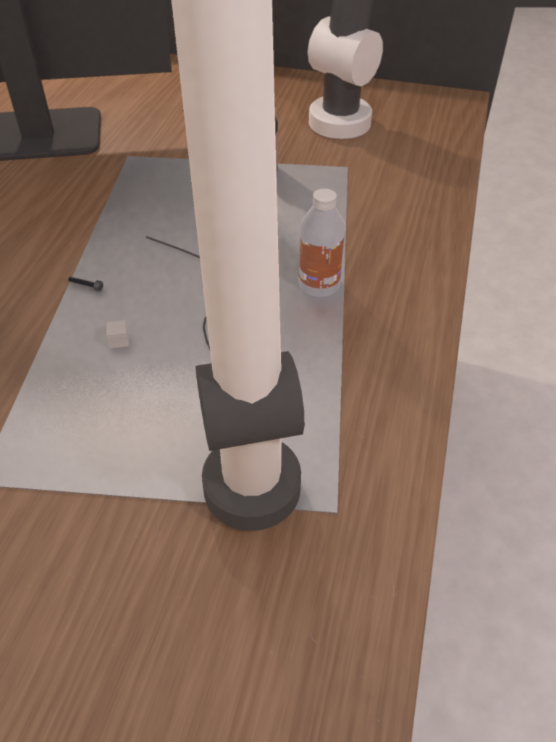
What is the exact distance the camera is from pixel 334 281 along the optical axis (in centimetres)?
94.3

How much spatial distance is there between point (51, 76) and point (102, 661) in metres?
0.995

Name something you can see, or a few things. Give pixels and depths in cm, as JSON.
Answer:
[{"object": "bolt", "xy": [95, 285], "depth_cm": 94.8}]

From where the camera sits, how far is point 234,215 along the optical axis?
0.475 m

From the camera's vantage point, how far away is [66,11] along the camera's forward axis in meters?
1.117

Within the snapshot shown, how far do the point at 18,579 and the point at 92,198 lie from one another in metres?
0.672

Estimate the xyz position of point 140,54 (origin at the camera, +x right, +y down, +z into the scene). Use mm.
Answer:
(-240, -551, 1183)

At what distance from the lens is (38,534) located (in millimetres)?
700

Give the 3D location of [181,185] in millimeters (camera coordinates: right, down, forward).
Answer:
(-163, -312, 1146)

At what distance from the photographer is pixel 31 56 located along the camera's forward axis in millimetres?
1133

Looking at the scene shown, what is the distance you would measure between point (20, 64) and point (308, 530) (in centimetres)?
93.1

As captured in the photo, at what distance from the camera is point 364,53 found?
1161mm

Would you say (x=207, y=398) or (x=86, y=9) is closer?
(x=207, y=398)

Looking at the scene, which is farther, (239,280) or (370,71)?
(370,71)

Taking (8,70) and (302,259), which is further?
(8,70)

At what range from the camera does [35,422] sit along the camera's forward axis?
0.798 metres

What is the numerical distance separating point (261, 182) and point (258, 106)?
5.2cm

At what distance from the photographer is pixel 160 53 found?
3.896 feet
